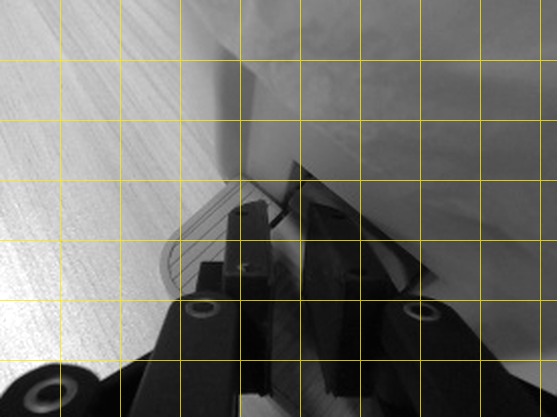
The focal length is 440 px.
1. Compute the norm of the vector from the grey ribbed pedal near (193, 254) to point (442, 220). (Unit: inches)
The straight-line distance between the grey ribbed pedal near (193, 254) and point (442, 220) is 2 inches.
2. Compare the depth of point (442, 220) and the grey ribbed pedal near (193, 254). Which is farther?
Comparing the grey ribbed pedal near (193, 254) and point (442, 220), the more distant object is the grey ribbed pedal near (193, 254).
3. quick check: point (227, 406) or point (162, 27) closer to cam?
The nearer to the camera, of point (227, 406) and point (162, 27), is point (227, 406).
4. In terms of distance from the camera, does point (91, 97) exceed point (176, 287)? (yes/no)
yes
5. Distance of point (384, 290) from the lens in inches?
From where the picture was taken, point (384, 290) is about 3 inches away.
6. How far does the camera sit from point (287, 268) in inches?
Point (287, 268) appears at a camera distance of 4 inches.
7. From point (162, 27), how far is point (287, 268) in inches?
In the real scene, point (162, 27) and point (287, 268) are separated by 4 inches, point to point.
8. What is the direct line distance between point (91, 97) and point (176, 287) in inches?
In the real scene, point (91, 97) and point (176, 287) are separated by 3 inches, point to point.
